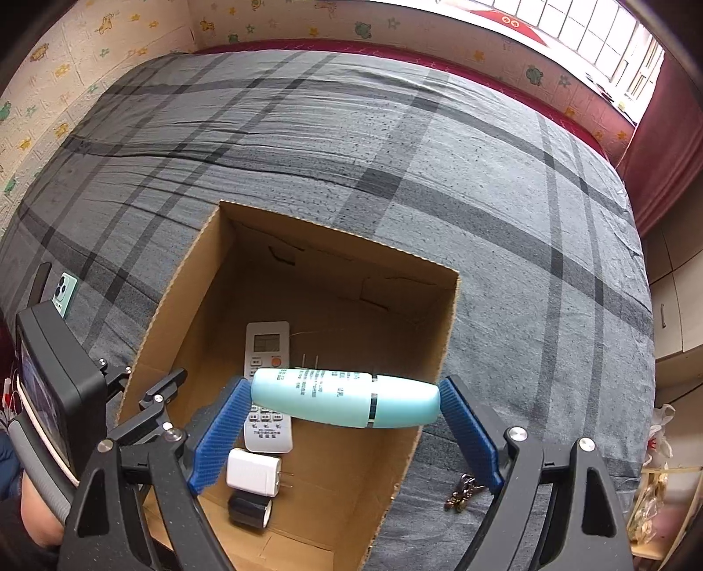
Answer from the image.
The distance from the camera to the white remote at pixel [266, 343] is twenty-seven centimetres.
The depth at the light blue bottle at pixel [347, 398] is eleven centimetres.
The segment joining the white remote at pixel [266, 343] and the open cardboard box at pixel [185, 281] has a length of eleven centimetres.
Looking at the surface at [492, 321] and the larger white charger at pixel [255, 472], the camera sits closer to the larger white charger at pixel [255, 472].
The surface at [259, 472] sits twenty-one centimetres from the camera.
The camera sees the small black cylinder at pixel [248, 510] at a depth of nineteen centimetres.
